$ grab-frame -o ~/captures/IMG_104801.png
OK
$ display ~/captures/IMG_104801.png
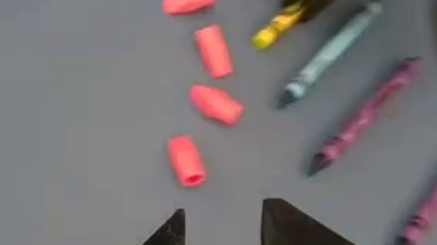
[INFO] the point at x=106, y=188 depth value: 221 mm
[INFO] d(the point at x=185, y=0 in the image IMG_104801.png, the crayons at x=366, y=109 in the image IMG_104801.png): 108 mm
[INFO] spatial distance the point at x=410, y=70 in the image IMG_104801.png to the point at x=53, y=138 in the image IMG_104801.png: 186 mm
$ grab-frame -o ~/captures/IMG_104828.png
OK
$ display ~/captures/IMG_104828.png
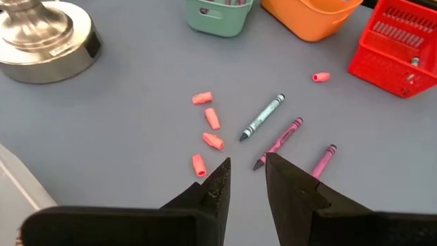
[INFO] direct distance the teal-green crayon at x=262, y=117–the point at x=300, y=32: 177 mm
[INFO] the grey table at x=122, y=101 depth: 283 mm
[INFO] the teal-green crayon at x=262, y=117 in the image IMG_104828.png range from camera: 275 mm
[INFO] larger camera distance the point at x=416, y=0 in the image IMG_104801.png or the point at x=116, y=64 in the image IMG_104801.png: the point at x=416, y=0 in the image IMG_104801.png
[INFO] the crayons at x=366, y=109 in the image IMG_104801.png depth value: 256 mm
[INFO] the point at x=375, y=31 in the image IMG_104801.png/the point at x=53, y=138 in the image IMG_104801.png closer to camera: the point at x=53, y=138 in the image IMG_104801.png
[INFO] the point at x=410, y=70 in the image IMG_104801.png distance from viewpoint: 270 mm
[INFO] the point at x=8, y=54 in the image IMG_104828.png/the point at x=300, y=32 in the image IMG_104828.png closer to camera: the point at x=8, y=54 in the image IMG_104828.png
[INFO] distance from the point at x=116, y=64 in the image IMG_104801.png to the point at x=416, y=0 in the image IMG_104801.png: 178 mm
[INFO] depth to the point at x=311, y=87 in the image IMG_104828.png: 316 mm
